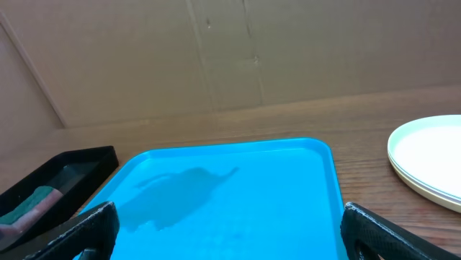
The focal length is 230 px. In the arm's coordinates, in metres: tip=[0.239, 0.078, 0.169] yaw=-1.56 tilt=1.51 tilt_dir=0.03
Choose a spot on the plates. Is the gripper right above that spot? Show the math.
Plates: pixel (432, 159)
Spot straight below the gripper: below the picture
Offset right in the picture ~ 0.241 m
Offset up in the picture ~ 0.192 m
Picture right, in the arm's axes = (cos(yaw), sin(yaw)) = (cos(-1.56), sin(-1.56)) = (0.011, -1.000)
Picture up, in the arm's axes = (-sin(yaw), cos(yaw)) = (1.000, 0.011)
Move = offset right * picture right + offset up * picture up = 0.241 * (0.011, -1.000) + 0.192 * (1.000, 0.011) = (0.195, -0.239) m
Target = tip + move = (0.239, 0.078) + (0.195, -0.239) = (0.434, -0.161) m
Distance to move = sqrt(0.195**2 + (-0.239)**2) = 0.308 m
Lined up (within 0.02 m)? 0.308 >= 0.02, so no
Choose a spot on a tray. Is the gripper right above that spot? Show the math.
Tray: pixel (289, 188)
Spot straight below the gripper: below the picture
Offset right in the picture ~ 0.045 m
Offset up in the picture ~ 0.195 m
Picture right, in the arm's axes = (cos(yaw), sin(yaw)) = (cos(-1.56), sin(-1.56)) = (0.011, -1.000)
Picture up, in the arm's axes = (-sin(yaw), cos(yaw)) = (1.000, 0.011)
Move = offset right * picture right + offset up * picture up = 0.045 * (0.011, -1.000) + 0.195 * (1.000, 0.011) = (0.195, -0.043) m
Target = tip + move = (0.239, 0.078) + (0.195, -0.043) = (0.434, 0.035) m
Distance to move = sqrt(0.195**2 + (-0.043)**2) = 0.200 m
Lined up (within 0.02 m)? 0.200 >= 0.02, so no
